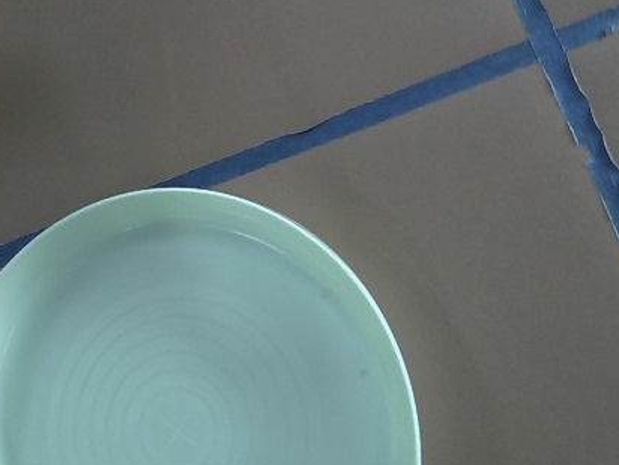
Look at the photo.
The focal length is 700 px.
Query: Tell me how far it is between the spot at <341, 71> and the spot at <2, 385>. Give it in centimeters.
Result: About 19.0 cm.
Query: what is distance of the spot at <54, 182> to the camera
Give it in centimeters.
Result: About 30.4 cm.
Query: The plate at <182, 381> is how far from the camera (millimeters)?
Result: About 280 mm.
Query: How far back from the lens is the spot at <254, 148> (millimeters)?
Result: About 286 mm.
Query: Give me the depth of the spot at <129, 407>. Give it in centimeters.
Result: About 28.3 cm.
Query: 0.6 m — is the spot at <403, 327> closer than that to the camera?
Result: Yes.
